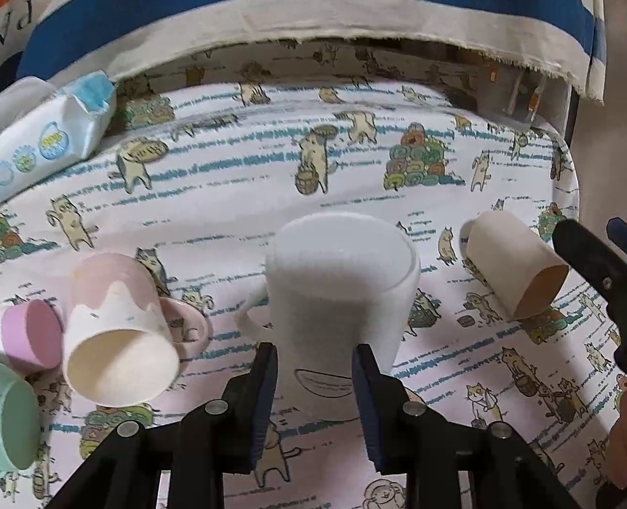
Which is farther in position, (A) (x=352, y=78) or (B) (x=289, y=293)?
(A) (x=352, y=78)

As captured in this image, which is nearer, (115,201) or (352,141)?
(115,201)

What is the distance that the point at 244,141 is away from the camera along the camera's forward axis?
0.638ft

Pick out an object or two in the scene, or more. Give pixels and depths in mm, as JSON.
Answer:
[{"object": "white cup", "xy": [340, 290], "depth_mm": 119}]

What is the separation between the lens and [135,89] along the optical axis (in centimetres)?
25.0

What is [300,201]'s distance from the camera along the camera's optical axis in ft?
0.779

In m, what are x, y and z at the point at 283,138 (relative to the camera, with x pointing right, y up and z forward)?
(-0.021, 0.084, 0.202)

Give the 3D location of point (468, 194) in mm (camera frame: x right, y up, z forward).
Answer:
(174, 70, 300)

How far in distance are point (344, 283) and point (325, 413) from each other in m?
0.099

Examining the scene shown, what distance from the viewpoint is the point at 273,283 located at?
0.129 metres

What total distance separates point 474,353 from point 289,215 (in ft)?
0.629

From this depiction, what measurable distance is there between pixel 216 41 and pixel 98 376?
0.282 m

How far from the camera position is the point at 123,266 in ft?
0.608

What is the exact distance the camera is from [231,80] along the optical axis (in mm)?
287

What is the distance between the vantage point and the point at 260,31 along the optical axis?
0.191m

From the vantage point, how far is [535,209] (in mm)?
352

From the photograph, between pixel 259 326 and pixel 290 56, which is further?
pixel 290 56

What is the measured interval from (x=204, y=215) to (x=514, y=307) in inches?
11.06
